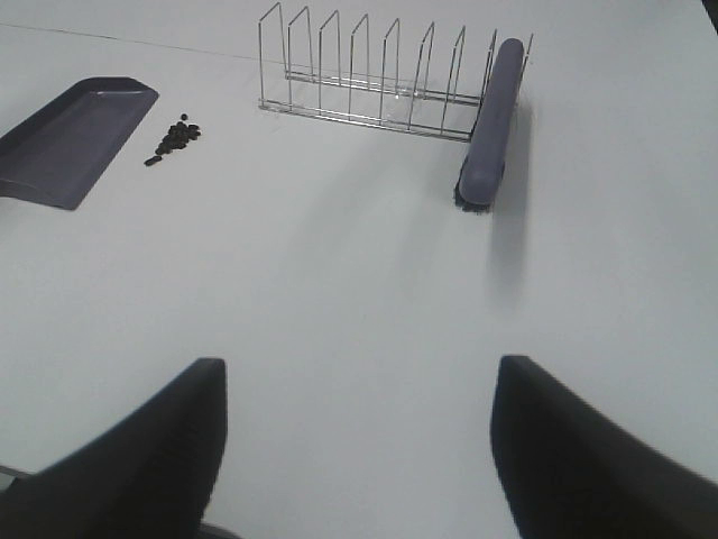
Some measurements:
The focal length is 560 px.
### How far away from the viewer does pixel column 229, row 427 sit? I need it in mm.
approx. 381 mm

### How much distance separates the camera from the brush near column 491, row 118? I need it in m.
approx. 0.499 m

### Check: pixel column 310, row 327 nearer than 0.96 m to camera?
yes

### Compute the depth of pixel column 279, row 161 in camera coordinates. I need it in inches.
approx. 23.6 in

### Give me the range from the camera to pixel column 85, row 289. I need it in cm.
approx. 46.4 cm

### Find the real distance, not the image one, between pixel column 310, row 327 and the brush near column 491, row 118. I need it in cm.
approx. 24.3 cm

